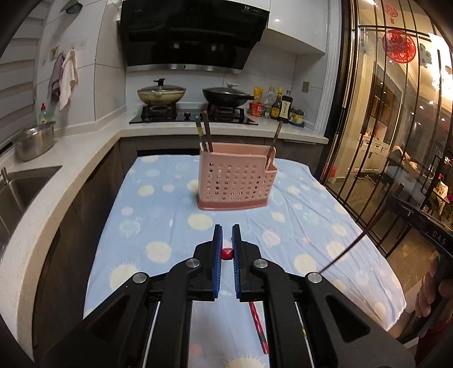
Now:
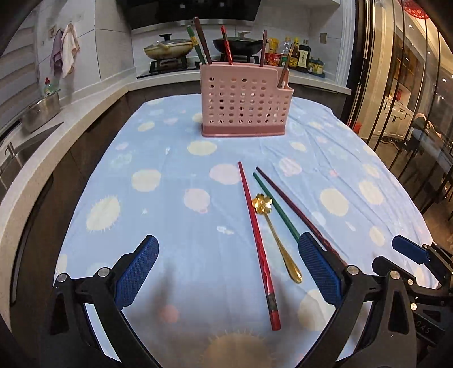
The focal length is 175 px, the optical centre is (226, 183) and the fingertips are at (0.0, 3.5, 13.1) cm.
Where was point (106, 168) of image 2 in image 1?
[116, 233]
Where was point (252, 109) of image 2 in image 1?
[242, 189]
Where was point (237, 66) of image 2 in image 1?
[233, 156]
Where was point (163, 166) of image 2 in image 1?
[170, 239]
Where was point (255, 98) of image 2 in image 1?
[245, 180]
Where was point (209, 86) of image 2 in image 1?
[209, 170]
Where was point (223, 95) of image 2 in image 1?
[219, 178]
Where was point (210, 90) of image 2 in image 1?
[209, 173]
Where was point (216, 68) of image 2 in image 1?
[216, 157]
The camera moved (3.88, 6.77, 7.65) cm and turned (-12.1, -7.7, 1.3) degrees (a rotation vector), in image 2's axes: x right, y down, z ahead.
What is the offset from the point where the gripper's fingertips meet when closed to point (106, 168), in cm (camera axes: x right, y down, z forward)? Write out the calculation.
Match in image 1: (116, 233)
Lens distortion: too large to triangulate
Depth by eye ≈ 26.4 cm
Right of the camera ≈ -22.1 cm
Down from the camera ≈ -2.8 cm
From the fingertips = (right, down, depth) − fingertips = (-22.1, -2.8, 26.4) − (0.0, 3.5, 13.1) = (-22.1, -6.3, 13.3) cm
Would closing now pinch that exact spot? no
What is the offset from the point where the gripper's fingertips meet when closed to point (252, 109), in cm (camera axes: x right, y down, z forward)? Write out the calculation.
Match in image 1: (242, 189)
Lens distortion: too large to triangulate
Depth by eye ≈ 31.0 cm
Right of the camera ≈ 4.9 cm
Down from the camera ≈ -14.2 cm
From the fingertips = (right, down, depth) − fingertips = (4.9, -14.2, 31.0) − (0.0, 3.5, 13.1) = (4.9, -17.7, 17.9) cm
Would closing now pinch that exact spot? no
